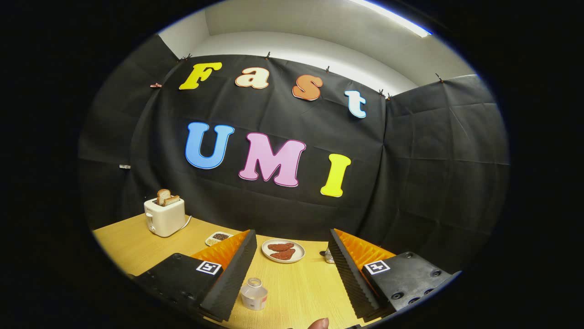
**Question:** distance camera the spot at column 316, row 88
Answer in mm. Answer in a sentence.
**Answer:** Judging by eye, the spot at column 316, row 88 is 909 millimeters from the camera.

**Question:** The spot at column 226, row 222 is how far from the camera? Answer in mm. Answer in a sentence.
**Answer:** In camera coordinates, the spot at column 226, row 222 has a depth of 799 millimeters.

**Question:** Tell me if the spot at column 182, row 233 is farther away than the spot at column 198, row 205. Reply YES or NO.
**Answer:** NO

